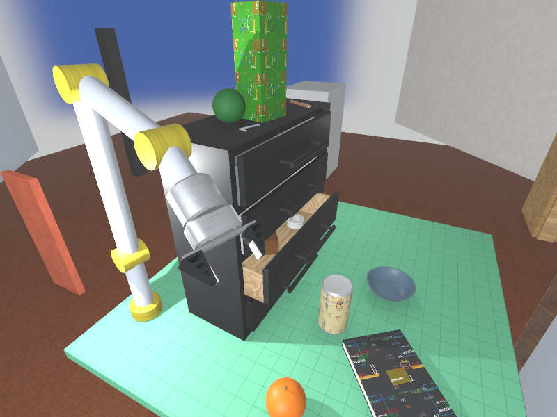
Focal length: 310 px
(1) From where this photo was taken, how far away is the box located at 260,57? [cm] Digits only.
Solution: 53.3
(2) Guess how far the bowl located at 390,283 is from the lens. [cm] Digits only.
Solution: 81.1
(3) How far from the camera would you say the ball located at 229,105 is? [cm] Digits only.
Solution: 54.6
